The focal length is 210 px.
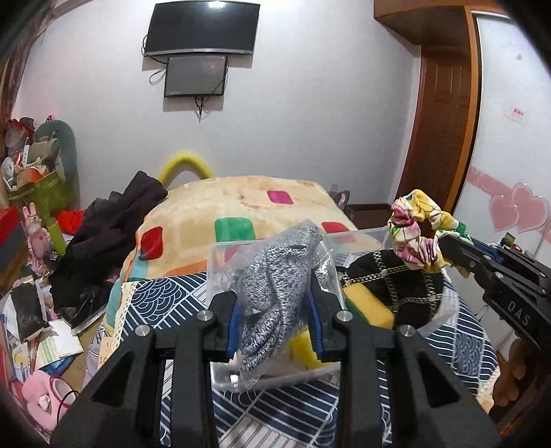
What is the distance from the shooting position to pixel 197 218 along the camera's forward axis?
539 millimetres

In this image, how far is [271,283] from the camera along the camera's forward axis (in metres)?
0.090

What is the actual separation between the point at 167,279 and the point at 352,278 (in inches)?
10.02

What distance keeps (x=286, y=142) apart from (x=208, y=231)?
1224 millimetres

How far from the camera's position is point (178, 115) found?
118.0 cm

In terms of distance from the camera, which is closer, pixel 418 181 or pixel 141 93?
pixel 141 93

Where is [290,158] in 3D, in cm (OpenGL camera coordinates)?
(10.9, 50.6, -161.6)

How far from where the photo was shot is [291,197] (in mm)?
798

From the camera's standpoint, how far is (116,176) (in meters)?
1.202

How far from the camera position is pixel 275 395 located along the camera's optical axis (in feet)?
0.529

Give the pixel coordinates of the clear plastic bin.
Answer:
(358, 237)

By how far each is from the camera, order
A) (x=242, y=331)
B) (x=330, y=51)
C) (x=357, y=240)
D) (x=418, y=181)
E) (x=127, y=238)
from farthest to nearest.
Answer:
(x=418, y=181) → (x=330, y=51) → (x=127, y=238) → (x=357, y=240) → (x=242, y=331)

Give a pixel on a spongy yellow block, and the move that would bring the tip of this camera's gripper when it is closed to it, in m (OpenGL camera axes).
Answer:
(368, 306), offset (0.088, -0.045, -0.047)

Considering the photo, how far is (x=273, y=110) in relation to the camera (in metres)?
1.375

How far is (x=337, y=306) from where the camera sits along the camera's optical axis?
0.282 ft

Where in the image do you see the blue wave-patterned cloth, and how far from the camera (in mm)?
(165, 296), 242 mm

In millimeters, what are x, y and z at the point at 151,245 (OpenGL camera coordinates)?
(-328, -59, -486)

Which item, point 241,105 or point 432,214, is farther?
point 241,105

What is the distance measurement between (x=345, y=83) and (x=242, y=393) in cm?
190.8

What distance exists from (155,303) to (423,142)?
2.349m
